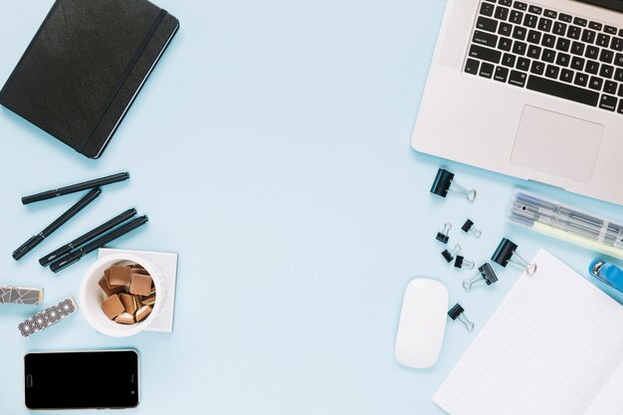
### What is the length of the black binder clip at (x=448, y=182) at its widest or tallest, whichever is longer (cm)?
5.5 cm

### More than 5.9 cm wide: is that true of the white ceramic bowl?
yes

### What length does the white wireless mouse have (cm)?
11.3 cm

